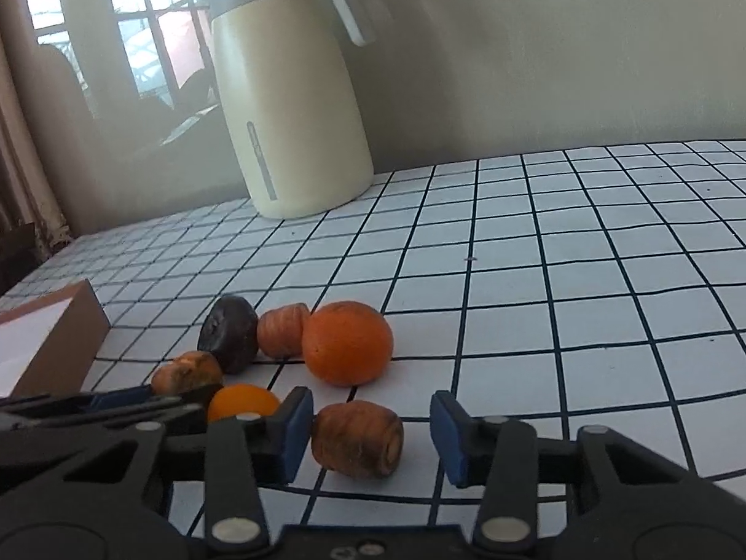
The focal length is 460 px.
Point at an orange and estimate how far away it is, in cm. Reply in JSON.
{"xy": [347, 341], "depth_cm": 20.2}
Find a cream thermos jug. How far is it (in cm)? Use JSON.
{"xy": [282, 77], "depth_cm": 37.7}
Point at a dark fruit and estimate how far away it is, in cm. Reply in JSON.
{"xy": [228, 333], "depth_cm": 23.3}
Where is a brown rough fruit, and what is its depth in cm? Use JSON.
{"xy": [357, 438], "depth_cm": 15.3}
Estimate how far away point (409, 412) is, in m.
0.19
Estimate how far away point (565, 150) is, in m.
0.44
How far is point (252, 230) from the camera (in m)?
0.45
